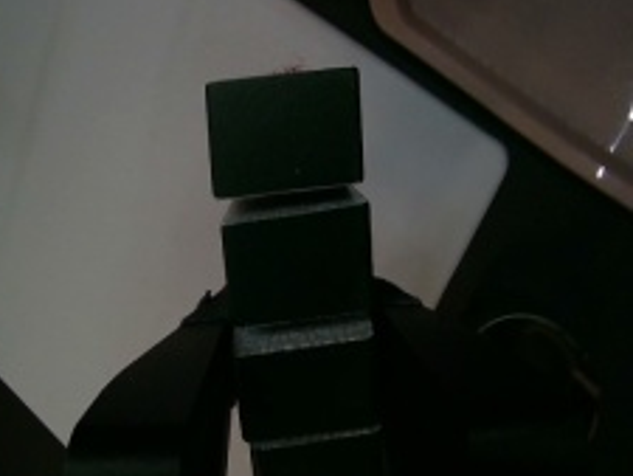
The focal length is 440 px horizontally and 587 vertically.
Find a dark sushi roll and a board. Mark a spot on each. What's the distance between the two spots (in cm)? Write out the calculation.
Dark sushi roll: pixel (291, 142), depth ≈ 10.1 cm
Board: pixel (111, 142), depth ≈ 28.1 cm
Difference in the image plane ≈ 11.4 cm
Depth difference = 28.1 − 10.1 = 18.0 cm
Distance = √(difference in the image plane² + depth difference²) = √(11.4² + 18.0²) = 21.3 cm
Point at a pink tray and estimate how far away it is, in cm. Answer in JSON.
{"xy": [519, 1], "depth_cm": 19.4}
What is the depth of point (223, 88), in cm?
10.0
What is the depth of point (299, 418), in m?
0.103
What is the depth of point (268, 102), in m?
0.100
